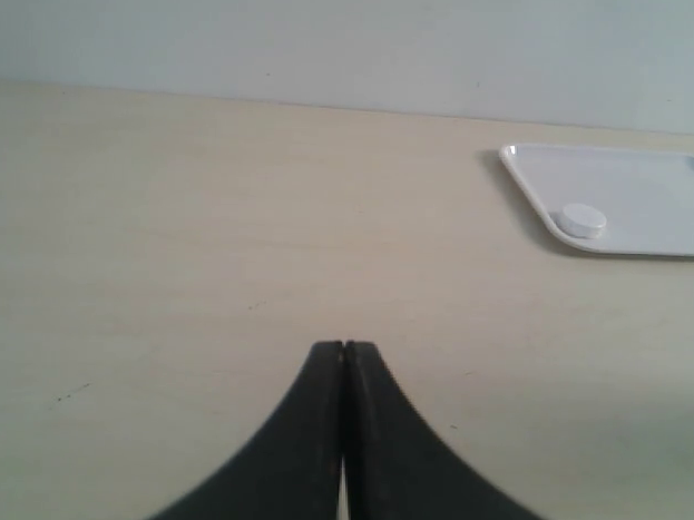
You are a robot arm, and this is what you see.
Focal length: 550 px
Seen from the camera, the surface at (36, 507) lies at a depth of twenty-six centimetres.
Out of the surface at (164, 128) and the surface at (468, 239), the one further from the camera is the surface at (164, 128).
In this image, the depth of the surface at (129, 116) is roughly sixty centimetres.
